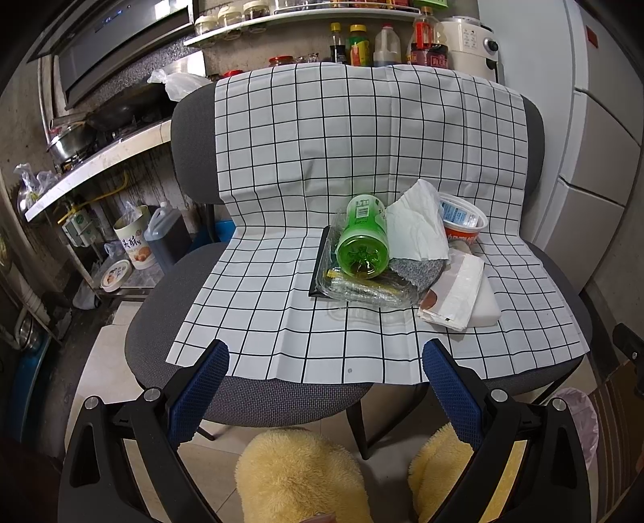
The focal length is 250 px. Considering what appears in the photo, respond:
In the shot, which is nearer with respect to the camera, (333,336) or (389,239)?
(333,336)

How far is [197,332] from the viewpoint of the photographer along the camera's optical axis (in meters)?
0.330

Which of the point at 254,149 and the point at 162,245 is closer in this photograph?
the point at 254,149

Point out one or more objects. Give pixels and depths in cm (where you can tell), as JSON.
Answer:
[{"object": "red-and-white instant food bowl", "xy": [463, 227], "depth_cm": 35.7}, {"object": "white paper bag", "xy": [455, 291], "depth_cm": 29.9}, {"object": "clear plastic tray", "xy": [358, 287]}, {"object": "green plastic bottle", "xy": [362, 241], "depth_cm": 29.6}, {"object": "grid-patterned cloth", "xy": [282, 305], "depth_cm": 36.3}, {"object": "pink-lined trash bag", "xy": [580, 423]}]

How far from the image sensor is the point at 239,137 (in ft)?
1.317

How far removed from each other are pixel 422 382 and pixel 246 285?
0.307 m

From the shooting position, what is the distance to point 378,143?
0.403 meters

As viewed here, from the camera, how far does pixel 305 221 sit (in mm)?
512

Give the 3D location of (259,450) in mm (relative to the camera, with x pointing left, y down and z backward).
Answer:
(75, 205, -227)

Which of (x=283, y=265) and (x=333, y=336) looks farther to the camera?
(x=283, y=265)

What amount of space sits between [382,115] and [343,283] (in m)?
0.308

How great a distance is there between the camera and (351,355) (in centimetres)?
28.1

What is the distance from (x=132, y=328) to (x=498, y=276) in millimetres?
653

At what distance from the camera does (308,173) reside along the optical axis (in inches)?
16.88

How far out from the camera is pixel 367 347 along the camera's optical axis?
287mm

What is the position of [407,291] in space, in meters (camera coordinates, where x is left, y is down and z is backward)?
(-0.113, 0.024, -0.320)

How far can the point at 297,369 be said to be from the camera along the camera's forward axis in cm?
27.9

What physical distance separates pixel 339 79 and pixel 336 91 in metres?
0.026
